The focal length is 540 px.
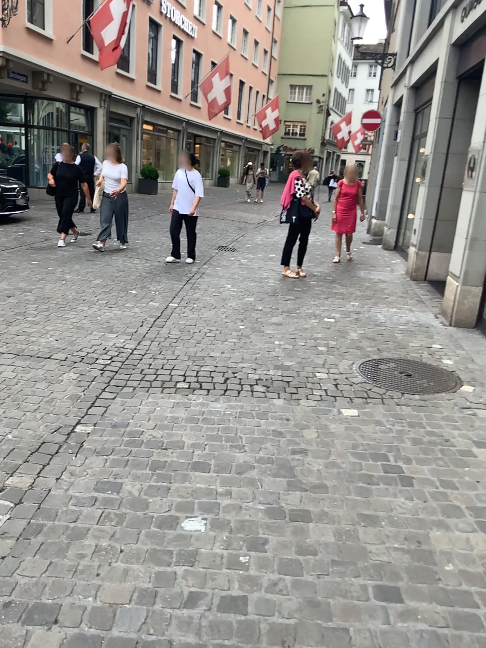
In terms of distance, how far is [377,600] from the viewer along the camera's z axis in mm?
1807

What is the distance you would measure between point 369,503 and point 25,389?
211 centimetres

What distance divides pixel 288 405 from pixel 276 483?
89 cm

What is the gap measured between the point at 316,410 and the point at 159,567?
1594 millimetres

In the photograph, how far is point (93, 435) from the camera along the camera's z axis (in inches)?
110

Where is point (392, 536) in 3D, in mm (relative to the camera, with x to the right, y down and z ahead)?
(602, 880, 2152)

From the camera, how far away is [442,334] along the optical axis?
4.98 metres

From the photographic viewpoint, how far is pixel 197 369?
3795mm

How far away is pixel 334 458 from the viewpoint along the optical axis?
2719mm

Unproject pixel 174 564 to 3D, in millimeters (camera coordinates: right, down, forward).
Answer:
(-241, 887, 1924)

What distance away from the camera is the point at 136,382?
3.52 metres

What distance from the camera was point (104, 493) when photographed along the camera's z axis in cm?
232

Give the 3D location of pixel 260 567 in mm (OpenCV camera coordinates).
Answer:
(67, 901, 1936)

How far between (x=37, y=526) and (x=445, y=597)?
152cm

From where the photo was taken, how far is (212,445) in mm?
2773

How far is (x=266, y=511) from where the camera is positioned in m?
2.26

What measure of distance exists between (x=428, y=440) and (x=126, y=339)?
2.44 meters

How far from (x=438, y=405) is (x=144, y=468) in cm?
196

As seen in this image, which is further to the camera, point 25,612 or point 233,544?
point 233,544
